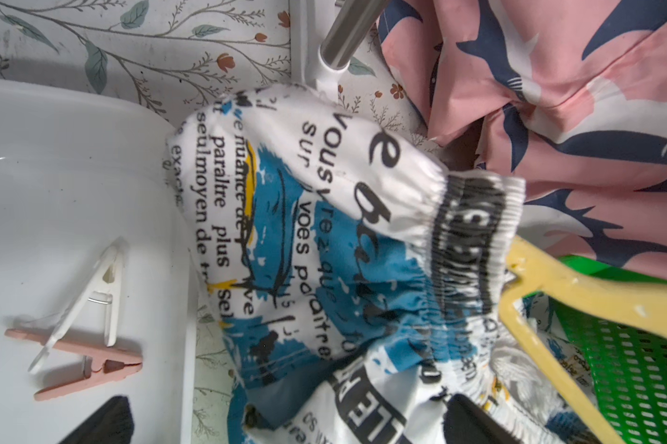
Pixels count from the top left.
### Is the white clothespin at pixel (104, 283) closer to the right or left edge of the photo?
left

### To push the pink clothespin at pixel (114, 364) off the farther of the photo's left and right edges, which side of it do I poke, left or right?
left

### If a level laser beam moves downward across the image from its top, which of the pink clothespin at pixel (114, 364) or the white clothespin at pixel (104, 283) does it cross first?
the white clothespin

